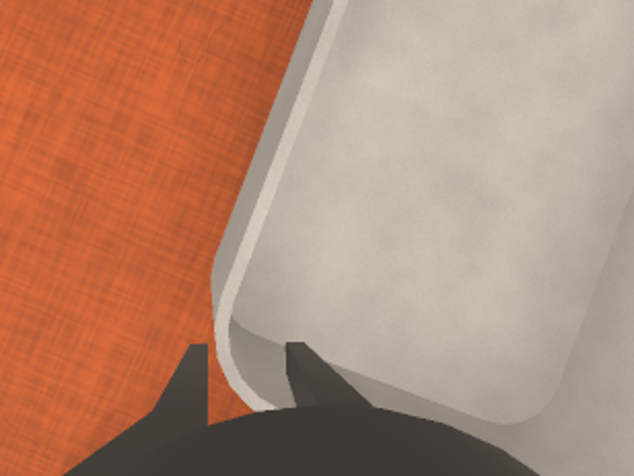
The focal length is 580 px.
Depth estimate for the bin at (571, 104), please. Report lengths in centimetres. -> 24.0
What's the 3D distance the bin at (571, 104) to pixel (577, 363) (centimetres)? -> 10.0
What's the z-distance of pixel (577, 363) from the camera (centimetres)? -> 24.5
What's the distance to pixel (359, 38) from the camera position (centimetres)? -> 22.0
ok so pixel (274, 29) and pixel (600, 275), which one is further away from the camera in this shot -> pixel (600, 275)
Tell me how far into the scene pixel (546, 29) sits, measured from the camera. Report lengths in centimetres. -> 23.4
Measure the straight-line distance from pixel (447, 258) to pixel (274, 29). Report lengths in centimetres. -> 11.1
